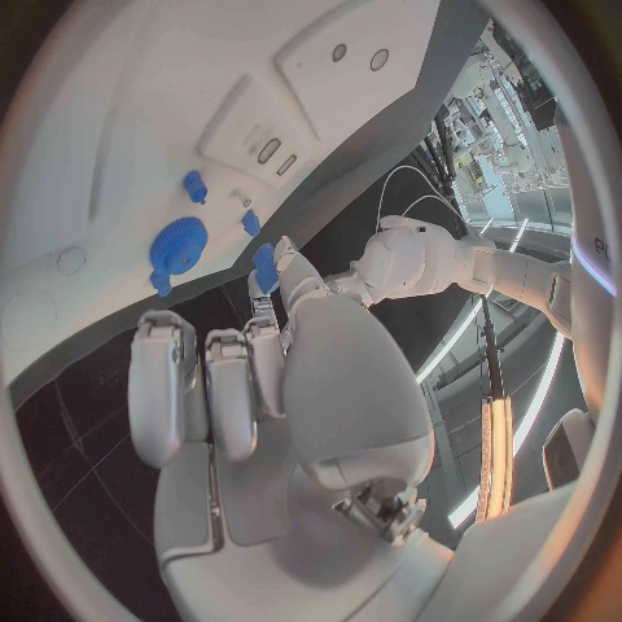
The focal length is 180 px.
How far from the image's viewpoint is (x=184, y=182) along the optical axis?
0.330ft

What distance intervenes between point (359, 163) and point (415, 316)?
3.477ft

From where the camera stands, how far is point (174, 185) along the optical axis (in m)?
0.10

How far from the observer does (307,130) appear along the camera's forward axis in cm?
13.6

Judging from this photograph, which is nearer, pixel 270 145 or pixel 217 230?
pixel 270 145

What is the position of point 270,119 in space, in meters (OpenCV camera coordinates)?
(-0.027, -0.115, 0.101)

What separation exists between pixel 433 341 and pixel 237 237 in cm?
146.8

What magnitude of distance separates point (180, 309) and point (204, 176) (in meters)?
0.72

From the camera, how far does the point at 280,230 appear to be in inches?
14.07

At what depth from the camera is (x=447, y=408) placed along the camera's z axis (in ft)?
6.88

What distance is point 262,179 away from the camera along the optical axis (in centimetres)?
16.0

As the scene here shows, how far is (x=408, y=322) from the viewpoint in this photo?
1.09m

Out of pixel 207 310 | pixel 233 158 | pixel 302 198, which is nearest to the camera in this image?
pixel 233 158

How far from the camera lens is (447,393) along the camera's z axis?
226.5cm

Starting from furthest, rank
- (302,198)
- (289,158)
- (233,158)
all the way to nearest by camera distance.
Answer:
(302,198)
(289,158)
(233,158)

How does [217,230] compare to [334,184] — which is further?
[334,184]

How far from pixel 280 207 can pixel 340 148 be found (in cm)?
11.9

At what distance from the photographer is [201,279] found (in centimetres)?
27.0

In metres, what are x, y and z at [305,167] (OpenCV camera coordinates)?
(0.000, -0.152, 0.204)

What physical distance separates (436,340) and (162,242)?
1.58 m

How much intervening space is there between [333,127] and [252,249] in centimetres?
24.0

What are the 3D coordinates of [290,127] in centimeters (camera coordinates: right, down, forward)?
(-1.3, -12.6, 12.0)

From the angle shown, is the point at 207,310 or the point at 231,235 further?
the point at 207,310
